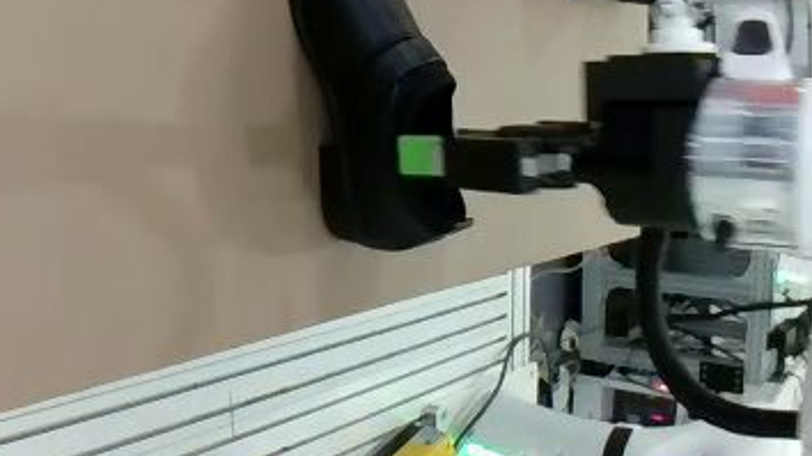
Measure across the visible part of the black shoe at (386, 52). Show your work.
Actual size ≈ 8.2 cm
Endpoints: (313, 64), (431, 46)
Apparent size = sqrt((431 - 313)^2 + (64 - 46)^2) = 119 px
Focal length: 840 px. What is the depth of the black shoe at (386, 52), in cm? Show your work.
Distance from the camera = focal length * actual size / apparent size = 840 * 8.2 / 119 = 57.9 cm
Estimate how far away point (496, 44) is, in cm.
76.1
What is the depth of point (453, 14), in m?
0.70
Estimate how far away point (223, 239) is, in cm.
53.0
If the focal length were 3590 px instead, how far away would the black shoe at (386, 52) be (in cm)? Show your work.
Distance from the camera = focal length * actual size / apparent size = 3590 * 8.2 / 119 = 247.4 cm
